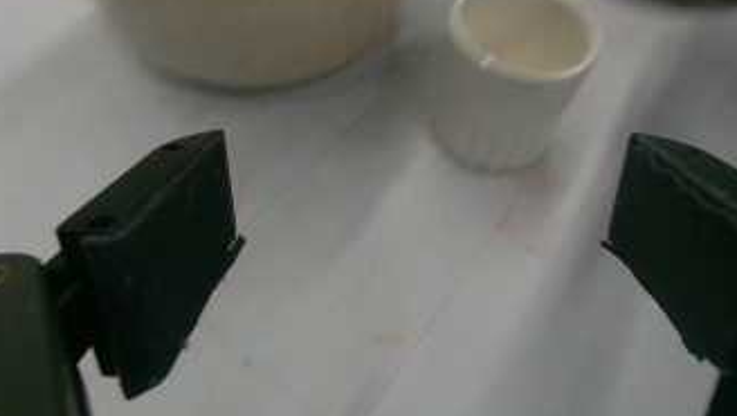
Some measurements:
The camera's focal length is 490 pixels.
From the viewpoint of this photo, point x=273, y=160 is 246 millimetres away.
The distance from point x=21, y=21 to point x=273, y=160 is 185 millimetres.
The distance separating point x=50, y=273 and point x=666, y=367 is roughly 218 millimetres.
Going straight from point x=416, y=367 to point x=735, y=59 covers 282 millimetres.
